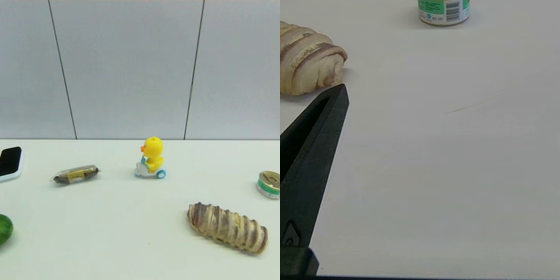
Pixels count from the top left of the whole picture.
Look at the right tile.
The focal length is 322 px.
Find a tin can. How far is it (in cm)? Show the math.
Position in the image: (442, 0)
Edge pixels: (417, 0), (470, 0)
Span in the image = 470 - 417 = 53 px
Real span ≈ 6.3 cm
Depth = focal length · real span / span in the image = 322 · 6.3 / 53 = 38.3 cm
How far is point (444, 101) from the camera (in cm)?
31.6
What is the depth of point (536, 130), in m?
0.290
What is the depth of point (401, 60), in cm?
36.2
